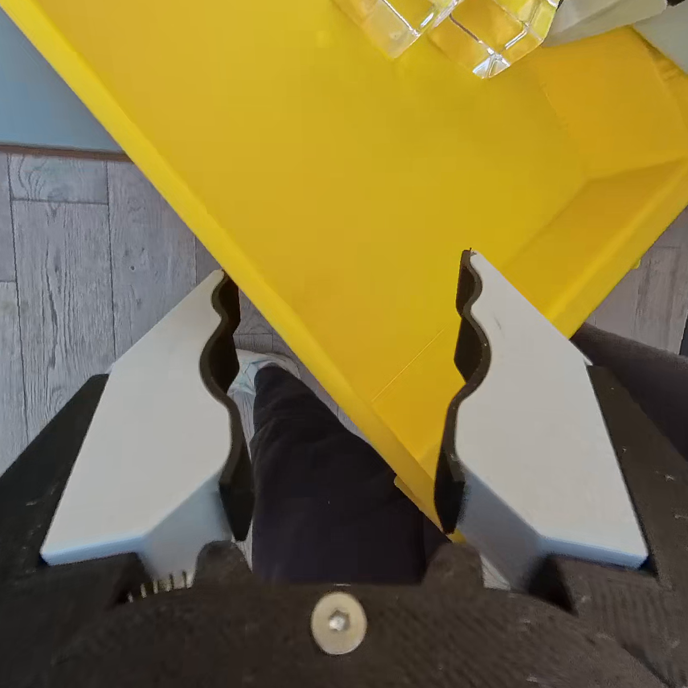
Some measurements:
depth reading for the spot at pixel (600, 147): 24 cm
distance from the spot at pixel (600, 147) to the spot at pixel (580, 317): 11 cm
viewer distance to the spot at pixel (599, 351): 35 cm
the spot at pixel (298, 632) camera distance: 5 cm
depth reading for the spot at pixel (233, 369): 11 cm
closer to camera (the spot at pixel (580, 317) vs the spot at pixel (599, 322)): the spot at pixel (580, 317)
the spot at pixel (342, 102) camera range: 19 cm
true distance the spot at pixel (599, 351) to the spot at pixel (233, 369): 32 cm
